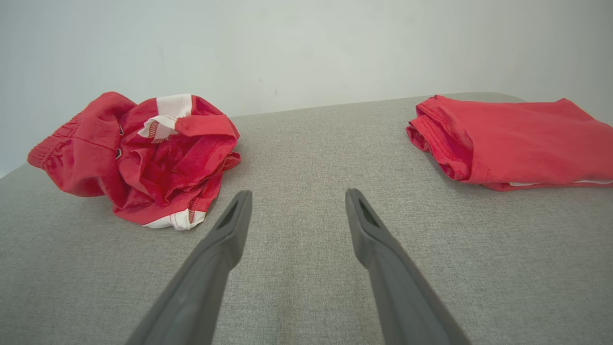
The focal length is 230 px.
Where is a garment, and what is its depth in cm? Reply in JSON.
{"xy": [143, 154], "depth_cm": 21.8}
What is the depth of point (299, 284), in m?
0.177
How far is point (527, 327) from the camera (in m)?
0.137
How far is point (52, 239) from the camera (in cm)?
24.3
